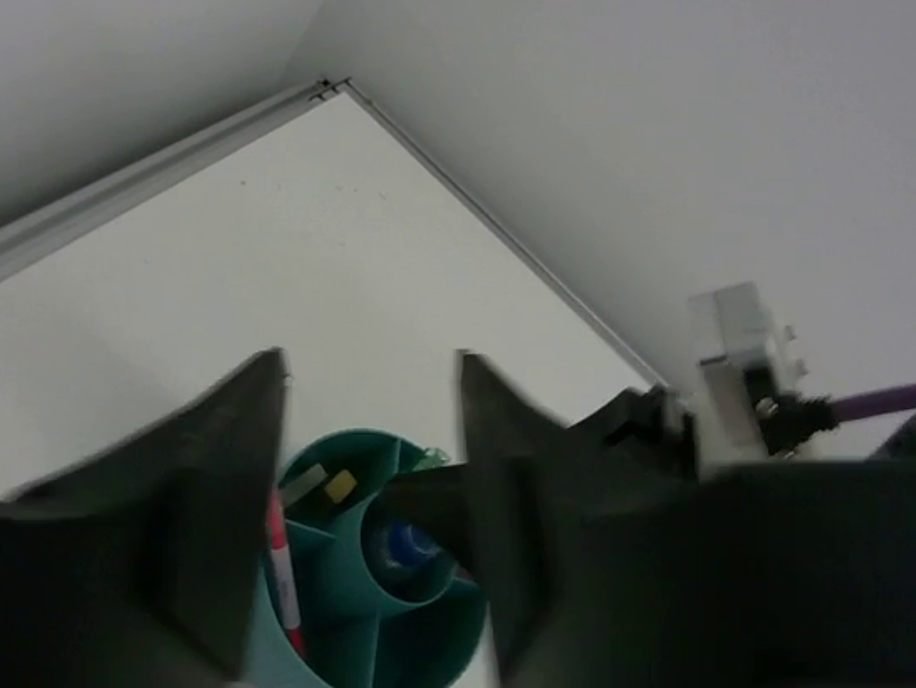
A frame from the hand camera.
| fingertips to the teal organiser at pixel column 371, row 636 (m) | 0.258 |
| the pink marker at pixel column 289, row 630 L-R distance from jaws (m) | left by 0.052 |
